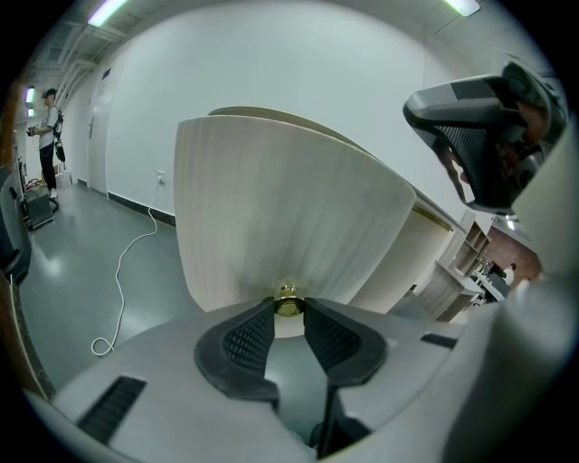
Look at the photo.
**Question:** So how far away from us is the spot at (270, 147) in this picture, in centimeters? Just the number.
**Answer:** 7.7

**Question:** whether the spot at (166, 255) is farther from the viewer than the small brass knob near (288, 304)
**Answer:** Yes.

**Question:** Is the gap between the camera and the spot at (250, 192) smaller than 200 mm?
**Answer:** Yes.

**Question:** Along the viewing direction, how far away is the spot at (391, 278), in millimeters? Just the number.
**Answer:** 568

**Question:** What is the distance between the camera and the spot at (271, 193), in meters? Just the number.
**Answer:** 0.090

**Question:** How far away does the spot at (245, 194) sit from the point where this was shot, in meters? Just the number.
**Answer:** 0.090

